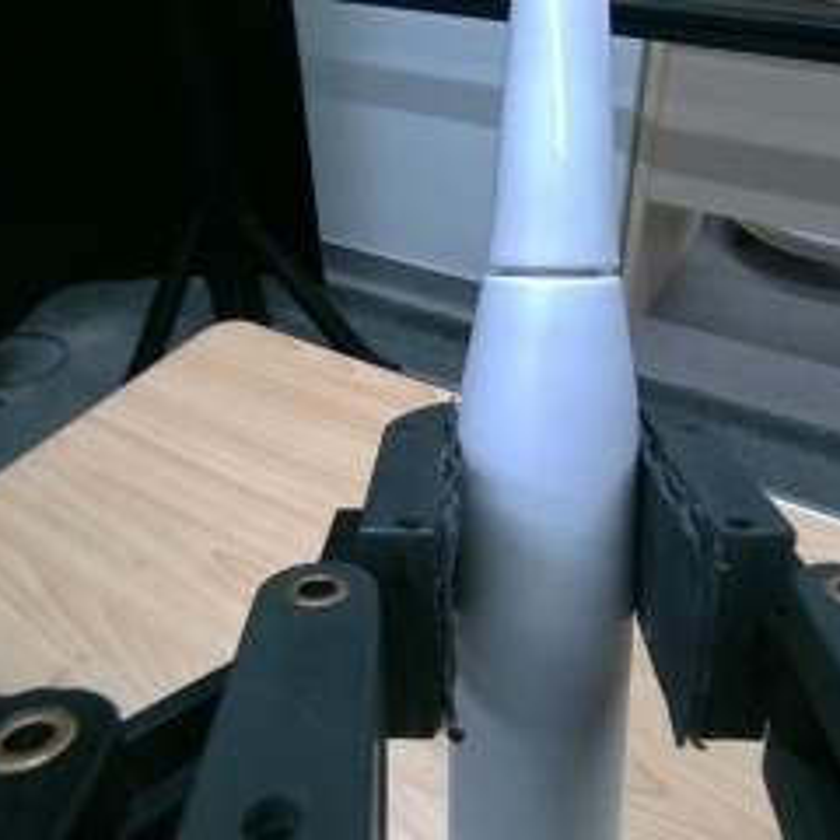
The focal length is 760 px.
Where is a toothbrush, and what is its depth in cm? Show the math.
Location: (547, 404)
Edge pixels: (460, 418), (638, 422)
Size in the image = sqrt((638 - 460)**2 + (422 - 418)**2) = 178 px
Actual size ~ 2.2 cm
Distance = focal length * actual size / size in the image = 760 * 2.2 / 178 = 9.4 cm
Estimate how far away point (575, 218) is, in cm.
8.6
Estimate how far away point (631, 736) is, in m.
0.331
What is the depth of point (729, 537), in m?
0.072
